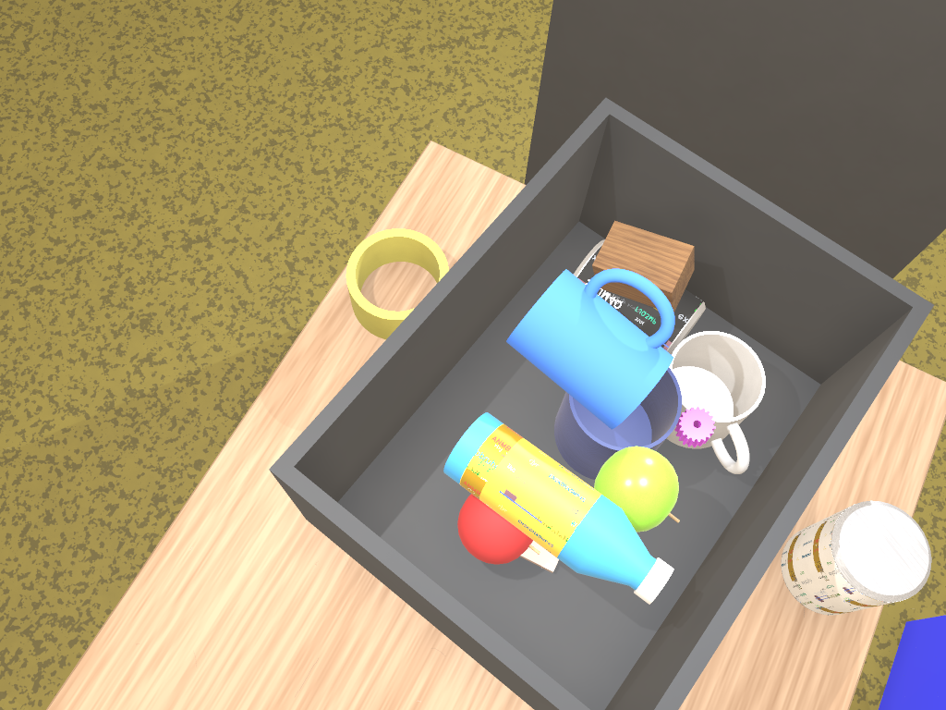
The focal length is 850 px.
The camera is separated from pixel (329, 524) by 0.597 meters.
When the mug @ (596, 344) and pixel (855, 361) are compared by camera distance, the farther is pixel (855, 361).
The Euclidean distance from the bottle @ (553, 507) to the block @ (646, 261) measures 0.230 meters.
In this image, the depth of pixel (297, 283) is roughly 1.632 meters.
